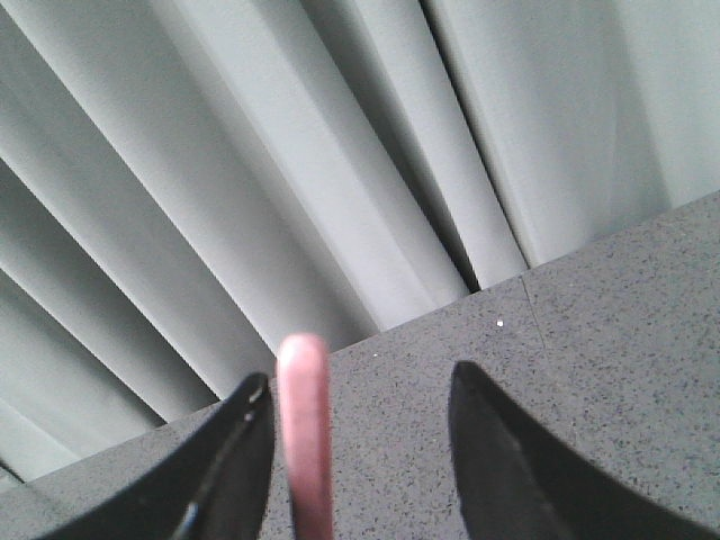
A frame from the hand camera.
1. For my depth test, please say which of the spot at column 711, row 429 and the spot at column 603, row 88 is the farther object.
The spot at column 603, row 88.
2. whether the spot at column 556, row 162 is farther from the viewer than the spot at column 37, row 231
No.
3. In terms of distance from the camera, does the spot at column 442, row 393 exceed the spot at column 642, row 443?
Yes.
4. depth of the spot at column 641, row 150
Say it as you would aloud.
Forty-three centimetres.
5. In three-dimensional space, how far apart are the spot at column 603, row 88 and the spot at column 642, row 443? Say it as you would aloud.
Twenty-five centimetres.
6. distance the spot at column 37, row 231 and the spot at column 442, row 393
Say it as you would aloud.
Thirty-seven centimetres.
